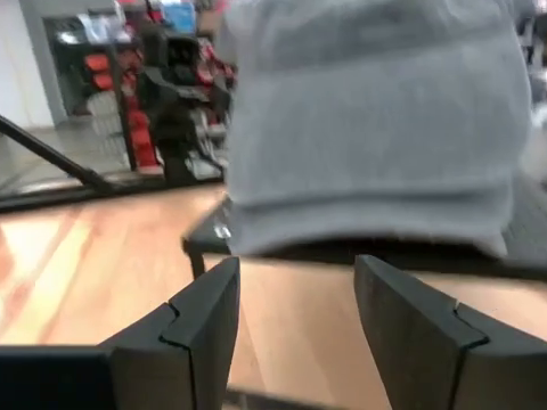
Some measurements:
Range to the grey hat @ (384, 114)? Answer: The distance from the camera to the grey hat @ (384, 114) is 6.4 inches.
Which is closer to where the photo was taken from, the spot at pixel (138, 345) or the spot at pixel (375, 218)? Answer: Of the spot at pixel (138, 345) and the spot at pixel (375, 218), the shallower in depth is the spot at pixel (138, 345).
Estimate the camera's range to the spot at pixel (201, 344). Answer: The camera is separated from the spot at pixel (201, 344) by 2.5 inches.
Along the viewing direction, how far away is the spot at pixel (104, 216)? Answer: The spot at pixel (104, 216) lies at roughly 24.2 inches from the camera.
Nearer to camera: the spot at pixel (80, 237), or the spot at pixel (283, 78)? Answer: From the camera's viewpoint, the closer of the spot at pixel (80, 237) and the spot at pixel (283, 78) is the spot at pixel (283, 78).
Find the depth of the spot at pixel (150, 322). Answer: Along the camera's viewing axis, the spot at pixel (150, 322) is 2.5 inches out.
